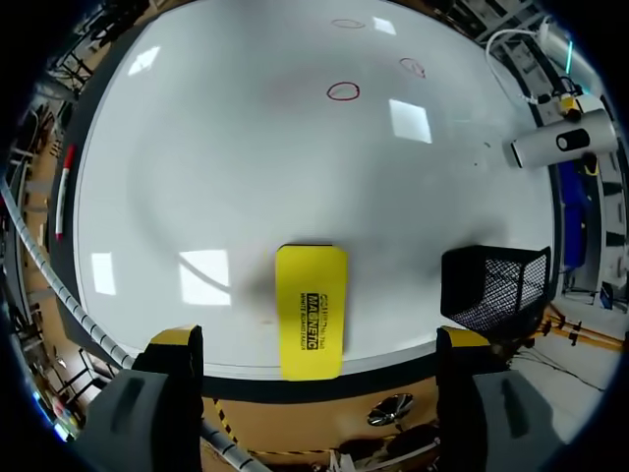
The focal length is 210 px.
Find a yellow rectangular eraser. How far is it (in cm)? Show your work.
Location: (311, 272)
Endpoints: (278, 312), (344, 312)
Apparent size = 344 - 278 = 66 px
Real size ≈ 4.7 cm
Distance from the camera = focal length × real size / apparent size = 210 × 4.7 / 66 = 15.0 cm
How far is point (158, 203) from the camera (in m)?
0.14
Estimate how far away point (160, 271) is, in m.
0.15
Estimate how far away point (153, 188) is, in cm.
14.2
